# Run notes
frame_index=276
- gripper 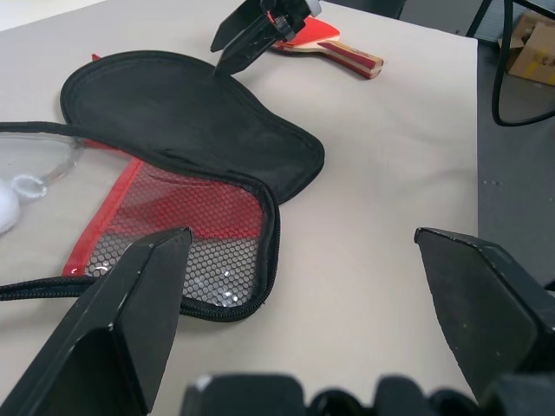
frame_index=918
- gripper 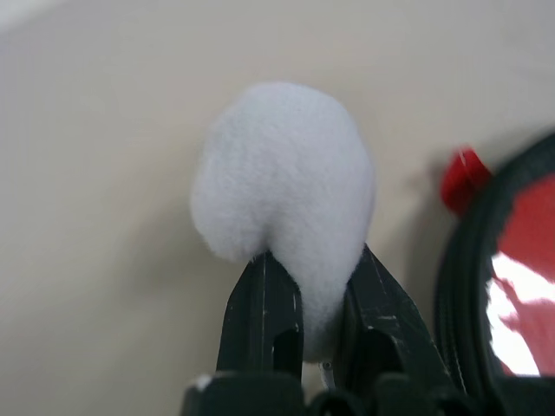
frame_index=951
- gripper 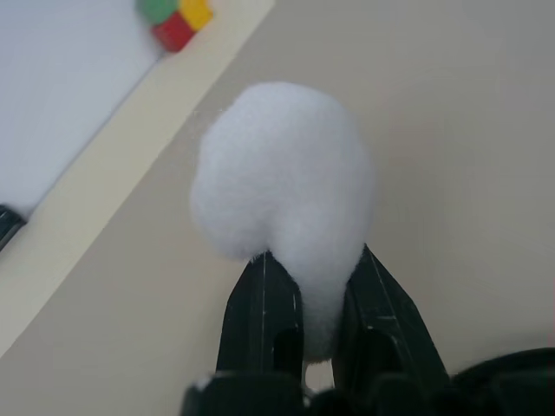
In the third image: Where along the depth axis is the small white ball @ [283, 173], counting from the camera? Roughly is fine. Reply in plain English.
The small white ball @ [283, 173] has a depth from the camera of 7 centimetres.
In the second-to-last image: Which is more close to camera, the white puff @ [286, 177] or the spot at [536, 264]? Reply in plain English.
Weighing the white puff @ [286, 177] against the spot at [536, 264] for camera distance, the nearer is the white puff @ [286, 177].
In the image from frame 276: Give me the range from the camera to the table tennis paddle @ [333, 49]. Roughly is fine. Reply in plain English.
The distance between the lens and the table tennis paddle @ [333, 49] is 49 centimetres.
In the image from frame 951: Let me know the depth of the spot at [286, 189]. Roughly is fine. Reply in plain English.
Seen from the camera, the spot at [286, 189] lies at a depth of 7 centimetres.
